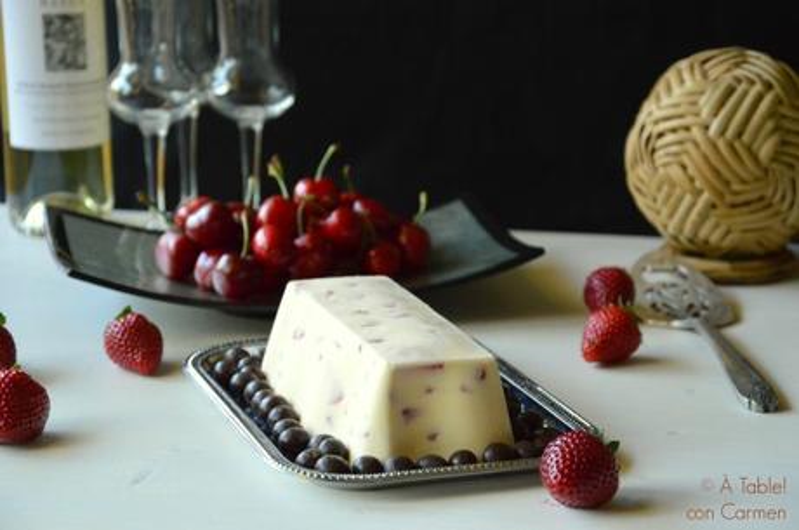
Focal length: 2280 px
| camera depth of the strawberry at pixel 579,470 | 39 inches. |
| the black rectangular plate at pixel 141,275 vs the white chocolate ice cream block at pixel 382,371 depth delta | 10 inches. |
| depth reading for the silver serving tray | 40 inches. |
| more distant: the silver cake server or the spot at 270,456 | The silver cake server. |
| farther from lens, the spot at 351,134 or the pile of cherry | The spot at 351,134. |
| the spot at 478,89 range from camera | 62 inches. |
